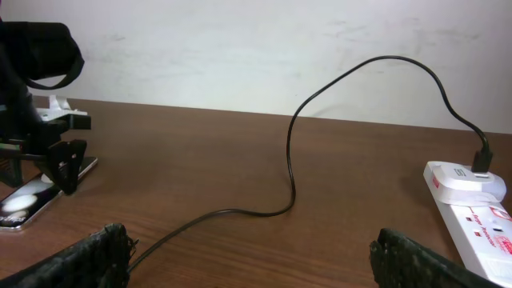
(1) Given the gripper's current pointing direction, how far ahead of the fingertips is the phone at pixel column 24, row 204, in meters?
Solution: 0.218
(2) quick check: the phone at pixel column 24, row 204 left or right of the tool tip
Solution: left
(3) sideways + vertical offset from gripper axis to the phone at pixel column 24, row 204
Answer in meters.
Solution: left by 0.323; down by 0.157
